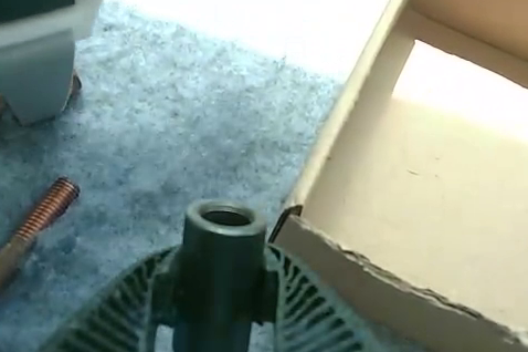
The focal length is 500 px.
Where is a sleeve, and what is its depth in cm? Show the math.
Position in the image: (212, 323)
Endpoints: (173, 277), (262, 297)
Span in pixels = sqrt((262 - 173)^2 + (297 - 277)^2) = 91 px
Physical span: about 2.0 cm
Depth = focal length * physical span / span in pixels = 500 * 2.0 / 91 = 11.0 cm
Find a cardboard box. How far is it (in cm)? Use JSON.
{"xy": [398, 302], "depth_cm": 14.4}
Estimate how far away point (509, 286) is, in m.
0.187
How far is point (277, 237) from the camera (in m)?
0.154
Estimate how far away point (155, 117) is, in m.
0.203
